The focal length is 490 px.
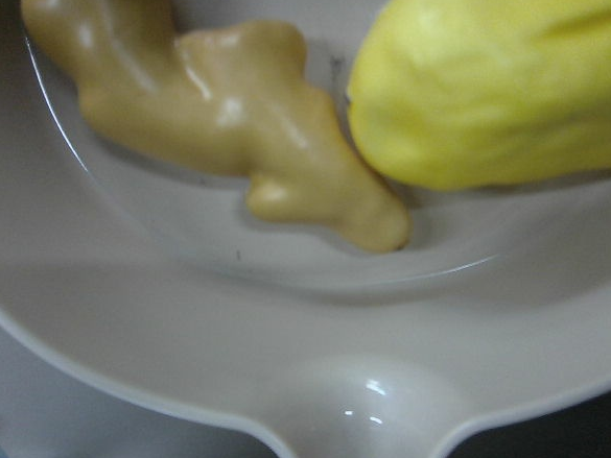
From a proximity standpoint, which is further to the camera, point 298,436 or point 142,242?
point 142,242

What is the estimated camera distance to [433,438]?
12.8 cm

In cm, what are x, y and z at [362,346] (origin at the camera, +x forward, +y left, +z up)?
(15.2, -1.8, -3.7)

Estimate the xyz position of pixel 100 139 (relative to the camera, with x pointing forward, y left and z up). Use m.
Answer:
(0.157, 0.066, 0.029)

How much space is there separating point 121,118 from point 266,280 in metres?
0.07

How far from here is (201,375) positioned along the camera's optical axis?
13.8 cm

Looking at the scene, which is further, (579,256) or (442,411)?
(579,256)

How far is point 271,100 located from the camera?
0.16m

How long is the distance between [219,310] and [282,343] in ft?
0.07

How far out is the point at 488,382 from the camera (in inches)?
5.52

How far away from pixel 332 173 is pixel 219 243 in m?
0.04

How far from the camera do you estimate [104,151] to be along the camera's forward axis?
0.16 metres

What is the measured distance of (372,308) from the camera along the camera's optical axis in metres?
0.16

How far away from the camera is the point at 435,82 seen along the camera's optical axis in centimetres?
14.5

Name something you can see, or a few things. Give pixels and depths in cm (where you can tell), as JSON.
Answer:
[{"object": "ginger root", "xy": [239, 131]}, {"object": "dustpan", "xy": [292, 340], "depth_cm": 15.3}]

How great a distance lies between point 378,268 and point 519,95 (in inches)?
2.73

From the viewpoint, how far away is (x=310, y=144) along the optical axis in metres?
0.16
